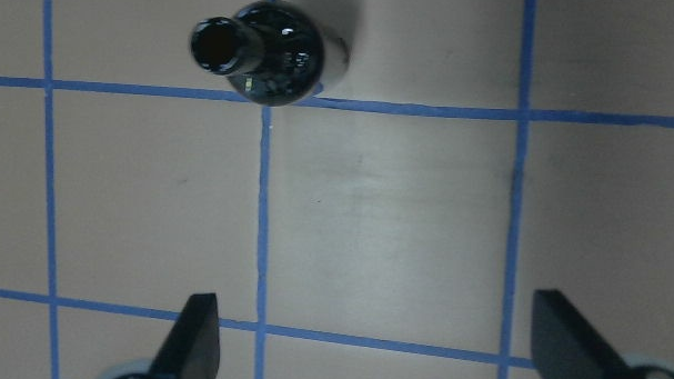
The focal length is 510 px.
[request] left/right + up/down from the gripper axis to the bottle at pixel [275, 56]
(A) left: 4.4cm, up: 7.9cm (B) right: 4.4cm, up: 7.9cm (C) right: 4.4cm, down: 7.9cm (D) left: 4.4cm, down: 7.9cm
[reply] (A) left: 4.4cm, up: 7.9cm
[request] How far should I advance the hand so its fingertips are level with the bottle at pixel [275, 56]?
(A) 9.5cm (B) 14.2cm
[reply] (B) 14.2cm
